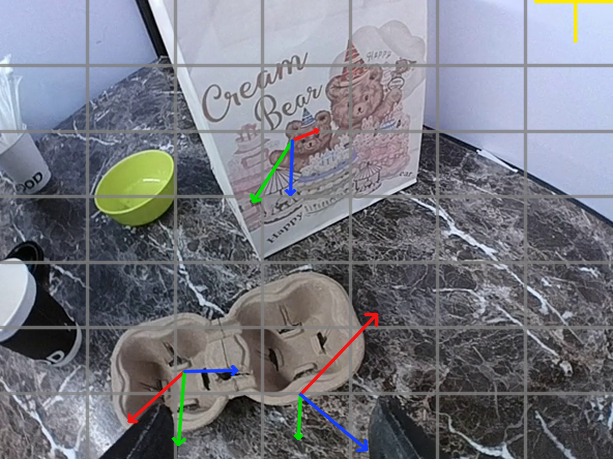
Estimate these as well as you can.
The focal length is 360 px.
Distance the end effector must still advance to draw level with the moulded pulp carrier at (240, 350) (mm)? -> 144
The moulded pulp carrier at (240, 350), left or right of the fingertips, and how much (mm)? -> 26 to the left
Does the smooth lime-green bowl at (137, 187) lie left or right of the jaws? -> left
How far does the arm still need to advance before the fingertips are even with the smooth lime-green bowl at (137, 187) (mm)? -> 387
